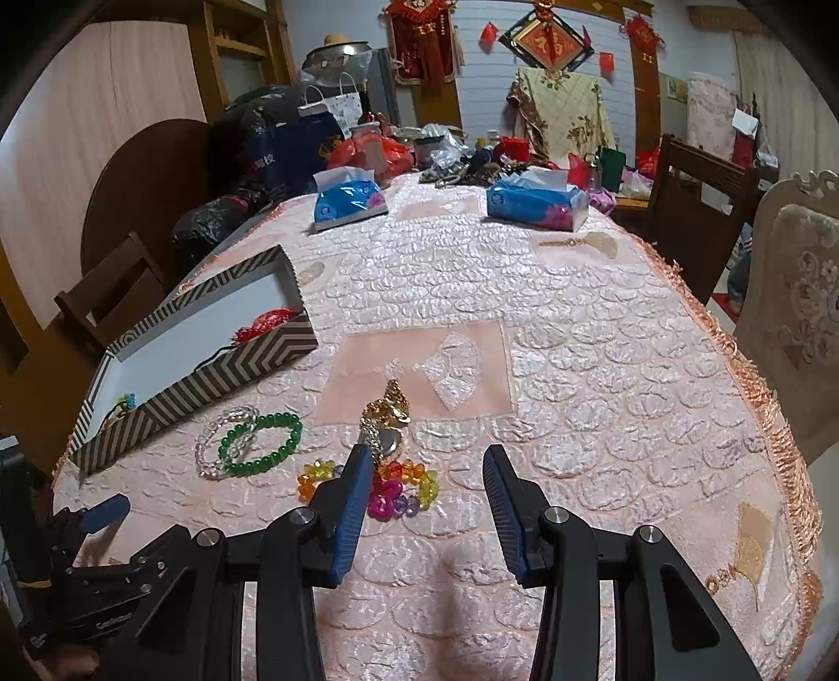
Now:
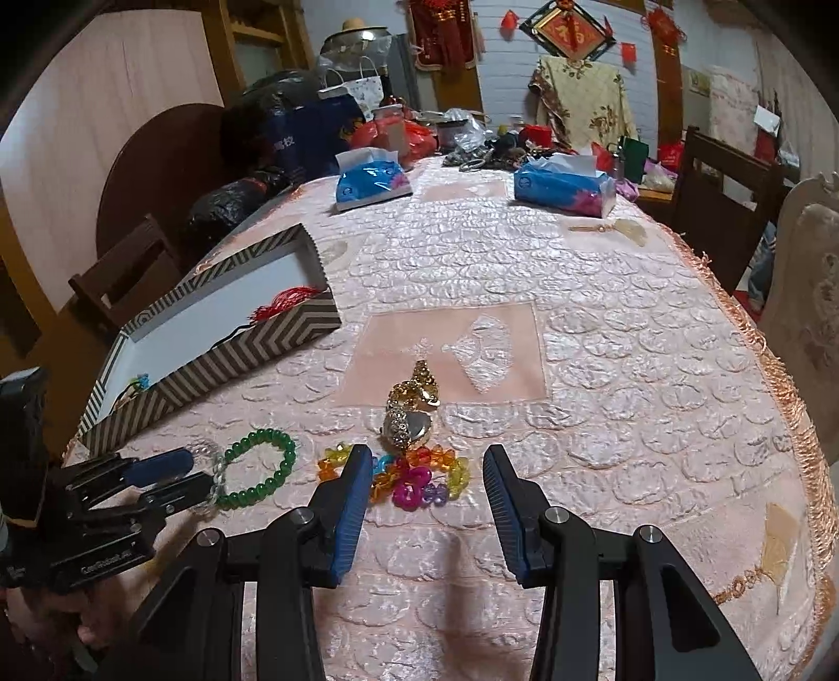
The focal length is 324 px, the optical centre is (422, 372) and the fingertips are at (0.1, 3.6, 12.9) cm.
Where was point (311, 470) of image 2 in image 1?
[291, 485]
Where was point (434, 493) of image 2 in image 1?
[406, 505]
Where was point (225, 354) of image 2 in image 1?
[208, 376]
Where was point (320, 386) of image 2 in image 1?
[299, 406]
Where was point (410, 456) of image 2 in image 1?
[382, 470]
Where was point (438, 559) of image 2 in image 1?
[411, 566]
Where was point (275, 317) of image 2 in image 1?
[255, 339]
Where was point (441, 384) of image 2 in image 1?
[412, 401]
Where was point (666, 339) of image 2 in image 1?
[633, 350]
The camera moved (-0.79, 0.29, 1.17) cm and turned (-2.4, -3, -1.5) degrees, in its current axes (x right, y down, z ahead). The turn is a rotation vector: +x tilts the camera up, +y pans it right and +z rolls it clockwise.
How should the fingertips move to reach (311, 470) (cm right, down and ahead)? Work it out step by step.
In image 1: (291, 485)
Lens distortion: too large to triangulate
Depth ≈ 17.6 cm
Right of the camera ≈ -6.5 cm
Down from the camera ≈ 5.8 cm
From the fingertips = (right, down, depth) - fingertips = (-6.5, 5.8, 17.6) - (0.1, 3.6, 12.9) = (-6.6, 2.2, 4.7) cm
Would the fingertips close on that exact spot? no
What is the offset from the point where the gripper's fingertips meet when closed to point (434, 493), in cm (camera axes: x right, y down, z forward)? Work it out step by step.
In image 1: (406, 505)
Lens distortion: too large to triangulate
Depth ≈ 15.3 cm
Right of the camera ≈ 0.6 cm
Down from the camera ≈ 6.0 cm
From the fingertips = (right, down, depth) - fingertips = (0.6, 6.0, 15.3) - (0.1, 3.6, 12.9) = (0.5, 2.4, 2.4) cm
Would the fingertips close on that exact spot? no
